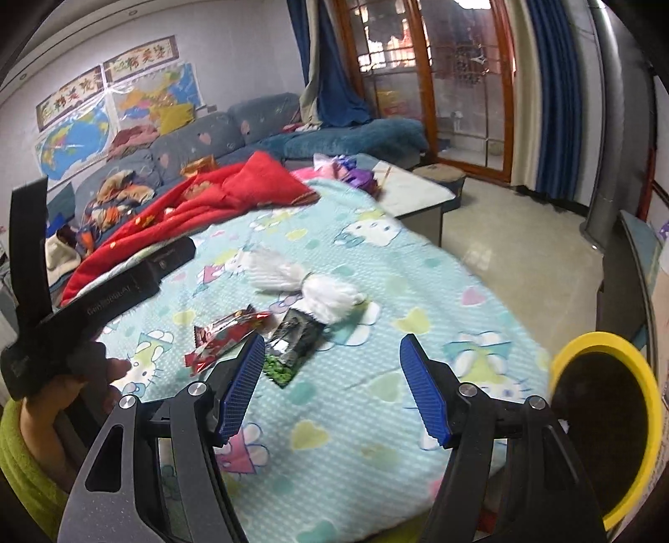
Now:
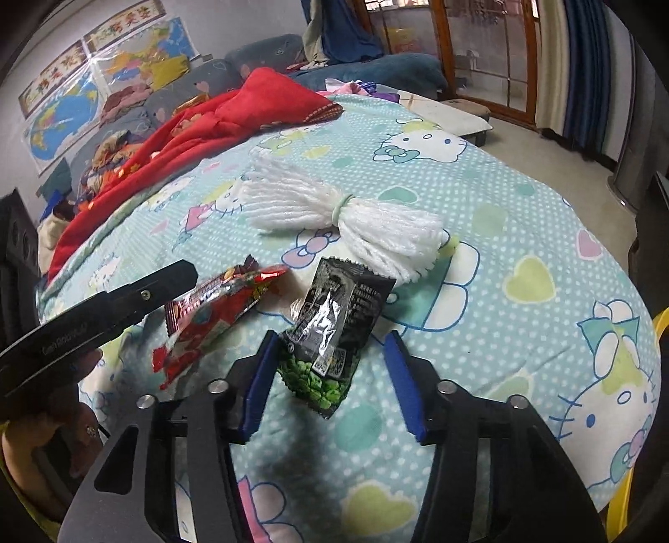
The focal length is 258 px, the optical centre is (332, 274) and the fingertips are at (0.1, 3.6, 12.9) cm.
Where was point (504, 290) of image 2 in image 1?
[396, 326]
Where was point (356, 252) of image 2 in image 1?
[309, 306]
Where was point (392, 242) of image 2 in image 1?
[328, 301]
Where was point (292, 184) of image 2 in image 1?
[276, 263]
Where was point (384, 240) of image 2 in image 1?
[323, 299]
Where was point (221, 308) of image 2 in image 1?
[233, 332]
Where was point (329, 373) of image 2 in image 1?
[286, 363]
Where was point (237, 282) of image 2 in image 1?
[242, 318]
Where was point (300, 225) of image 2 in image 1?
[280, 288]
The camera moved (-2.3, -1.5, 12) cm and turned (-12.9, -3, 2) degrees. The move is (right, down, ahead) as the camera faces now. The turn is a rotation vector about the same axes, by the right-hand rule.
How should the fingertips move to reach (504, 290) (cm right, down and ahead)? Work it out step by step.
Same point in image 1: (396, 326)
Lens distortion: too large to triangulate
Estimated depth ≈ 11.9 cm
Right of the camera ≈ 9.6 cm
Down from the camera ≈ 0.9 cm
From the fingertips = (right, down, depth) - fingertips = (9.6, 0.9, 11.9) - (0.1, 3.6, 12.9) = (9.5, -2.7, -1.0) cm
Between the fingers? no
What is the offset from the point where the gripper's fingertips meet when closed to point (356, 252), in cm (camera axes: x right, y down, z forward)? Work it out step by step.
Same point in image 1: (309, 306)
Lens distortion: small
Corrected for the turn = (309, 306) rotated by (12.9, 3, -2) degrees = (323, 248)
Disparity in x = 323 - 356 = -33 px
Pixels from centre = 323 - 332 = -9 px
Depth = (focal length · move right - pixels from centre · move ahead) / disparity = (258 · (-2.3) - (-9) · 12) / (-33) = (-593.4 - (-108)) / (-33) = -485.4 / (-33) = 14.7 cm
Right of the camera = (x - centre x) · depth / focal length = (356 - 332) · 14.7 / 258 = 1.4 cm
Down from the camera = (y - centre y) · depth / focal length = (252 - 274) · 14.7 / 258 = -1.3 cm
From the fingertips = (right, down, depth) - fingertips = (1.4, -1.3, 14.7) - (0.1, 3.6, 12.9) = (1.3, -4.9, 1.8) cm
Between the fingers? no
